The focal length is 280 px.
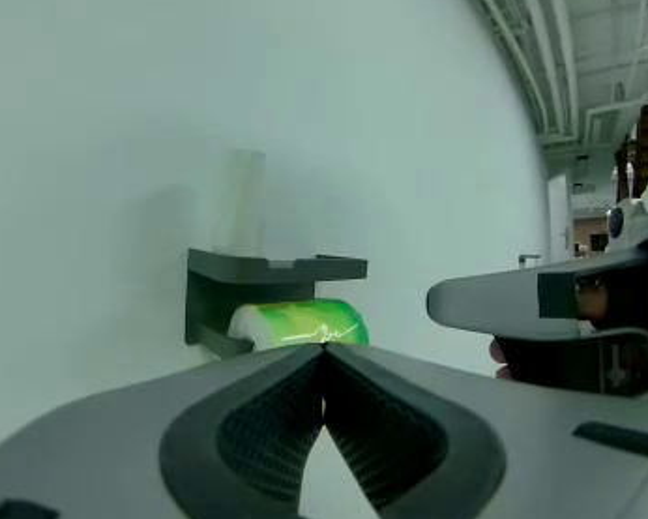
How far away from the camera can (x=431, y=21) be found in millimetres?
638

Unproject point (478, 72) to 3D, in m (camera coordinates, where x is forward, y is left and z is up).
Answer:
(0.952, -0.677, 0.778)

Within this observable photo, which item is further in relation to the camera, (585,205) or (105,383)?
(585,205)

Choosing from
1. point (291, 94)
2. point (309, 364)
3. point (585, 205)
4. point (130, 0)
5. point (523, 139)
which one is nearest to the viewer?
point (309, 364)

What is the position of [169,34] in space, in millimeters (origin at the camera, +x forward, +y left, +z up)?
(213, 164, 226)

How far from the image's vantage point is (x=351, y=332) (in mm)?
254

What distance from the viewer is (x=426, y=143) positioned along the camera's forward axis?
23.39 inches

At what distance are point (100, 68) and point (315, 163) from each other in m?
0.275

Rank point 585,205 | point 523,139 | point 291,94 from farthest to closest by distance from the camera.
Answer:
1. point 585,205
2. point 523,139
3. point 291,94

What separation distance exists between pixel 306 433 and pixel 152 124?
275mm

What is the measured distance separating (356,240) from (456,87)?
2.320 feet

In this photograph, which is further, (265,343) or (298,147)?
(298,147)

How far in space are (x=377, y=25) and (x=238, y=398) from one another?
2.132 feet

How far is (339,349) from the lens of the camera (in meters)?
0.106

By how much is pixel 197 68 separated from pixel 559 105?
10.227 feet

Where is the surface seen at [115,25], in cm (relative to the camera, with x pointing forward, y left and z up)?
(17.5, 20.5, 21.3)

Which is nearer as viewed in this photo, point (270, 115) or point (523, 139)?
point (270, 115)

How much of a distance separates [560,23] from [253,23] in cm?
203.8

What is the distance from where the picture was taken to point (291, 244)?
1.158 ft

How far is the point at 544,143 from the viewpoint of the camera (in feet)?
8.636

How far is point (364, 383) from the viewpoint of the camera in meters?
0.088

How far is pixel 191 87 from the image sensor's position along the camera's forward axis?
0.243 m

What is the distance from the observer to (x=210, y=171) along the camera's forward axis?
0.896ft
